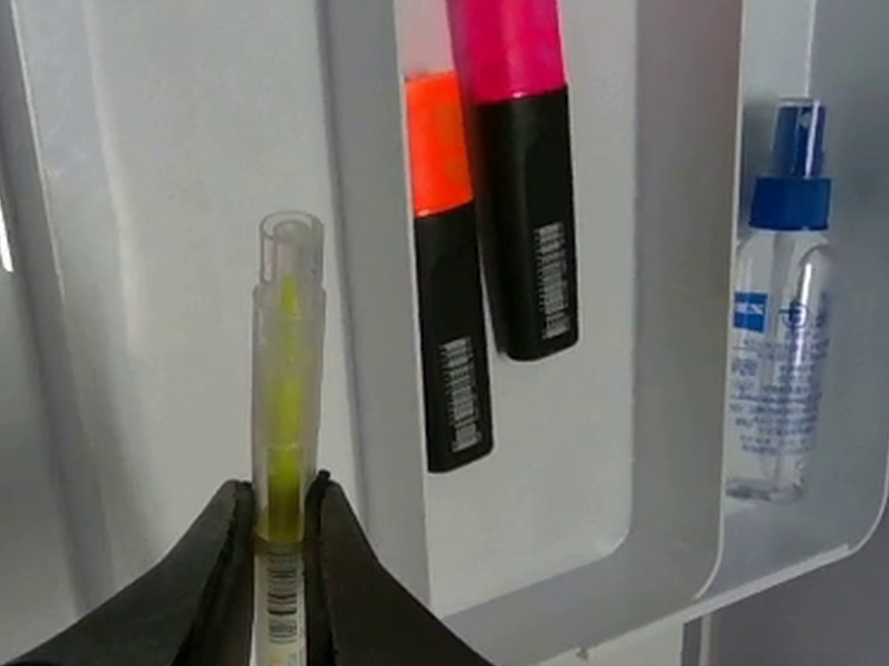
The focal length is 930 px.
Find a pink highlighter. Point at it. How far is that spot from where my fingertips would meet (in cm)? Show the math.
Where the fingertips would meet: pixel (282, 503), depth ≈ 14.9 cm
Pink highlighter: pixel (502, 5), depth ≈ 23.1 cm
Forward = object depth − fingertip depth = 23.1 − 14.9 = 8.2 cm
Right of the fingertips ≈ 5.1 cm
Down from the fingertips ≈ -11.5 cm
Straight-line distance = √(forward² + right² + down²) = √(8.2² + 5.1² + (-11.5)²) = 15.0 cm
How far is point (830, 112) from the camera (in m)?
0.301
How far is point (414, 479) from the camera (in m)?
0.239
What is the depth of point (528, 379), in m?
0.280
